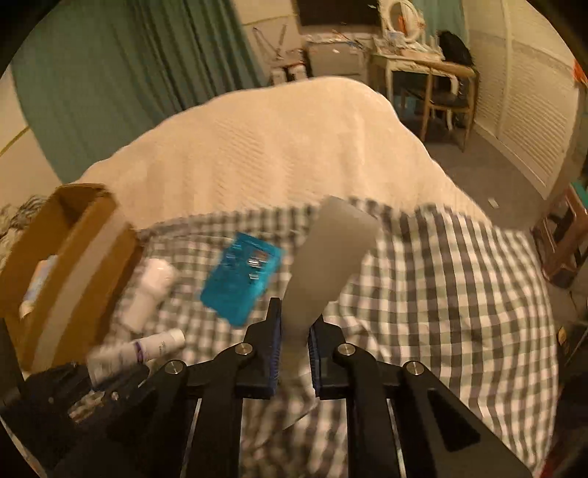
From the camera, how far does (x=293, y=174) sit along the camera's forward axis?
322mm

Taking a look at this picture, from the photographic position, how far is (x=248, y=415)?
0.521ft

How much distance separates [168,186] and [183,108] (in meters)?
2.210

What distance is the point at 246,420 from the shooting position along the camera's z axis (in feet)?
0.510

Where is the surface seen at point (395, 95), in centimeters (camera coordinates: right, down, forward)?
(86.5, -127.9, 146.4)

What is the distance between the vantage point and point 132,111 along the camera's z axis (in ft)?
4.049

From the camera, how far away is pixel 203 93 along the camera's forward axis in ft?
5.825

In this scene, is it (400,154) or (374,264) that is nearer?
(374,264)

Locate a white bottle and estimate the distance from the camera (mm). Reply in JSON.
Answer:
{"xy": [151, 291], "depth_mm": 232}

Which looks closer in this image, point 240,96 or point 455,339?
point 455,339

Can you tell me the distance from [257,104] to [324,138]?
0.667 ft

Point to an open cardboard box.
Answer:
[70,243]

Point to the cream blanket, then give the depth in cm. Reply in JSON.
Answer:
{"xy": [276, 147], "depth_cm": 36.0}

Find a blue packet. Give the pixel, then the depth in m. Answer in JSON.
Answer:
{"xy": [243, 276], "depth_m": 0.239}

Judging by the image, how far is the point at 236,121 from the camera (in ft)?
1.341

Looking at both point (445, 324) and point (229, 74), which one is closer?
point (445, 324)

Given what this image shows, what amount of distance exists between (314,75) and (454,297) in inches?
74.01

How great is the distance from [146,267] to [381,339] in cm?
27.4

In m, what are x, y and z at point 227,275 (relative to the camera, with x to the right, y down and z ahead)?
(-0.073, 0.032, 0.245)

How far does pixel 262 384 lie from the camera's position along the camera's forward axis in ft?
0.196

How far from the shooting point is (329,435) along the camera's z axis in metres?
0.135

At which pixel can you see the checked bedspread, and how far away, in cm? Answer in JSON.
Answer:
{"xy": [441, 294], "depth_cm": 15.9}

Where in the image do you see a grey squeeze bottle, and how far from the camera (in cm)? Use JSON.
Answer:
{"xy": [331, 254], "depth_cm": 7.3}
